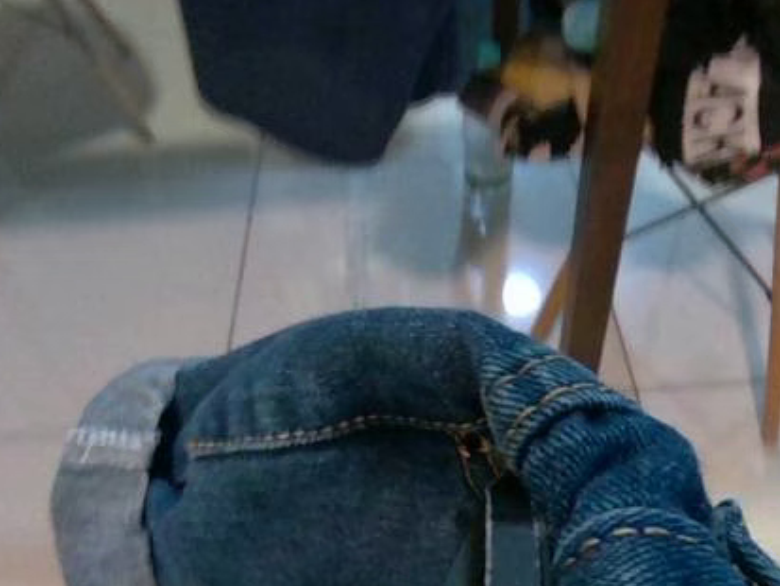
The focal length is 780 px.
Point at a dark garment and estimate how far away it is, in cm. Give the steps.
Position in the image: (322, 31)
Edge pixels: (191, 47), (457, 47)
Apparent size = 457 - 191 = 266 px
Actual size ≈ 17.9 cm
Distance from the camera = focal length * actual size / apparent size = 780 * 17.9 / 266 = 52.5 cm
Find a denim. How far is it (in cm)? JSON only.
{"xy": [267, 503], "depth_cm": 14.5}
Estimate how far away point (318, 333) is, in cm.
14.1
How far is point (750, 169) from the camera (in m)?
0.678
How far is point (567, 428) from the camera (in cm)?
9.5
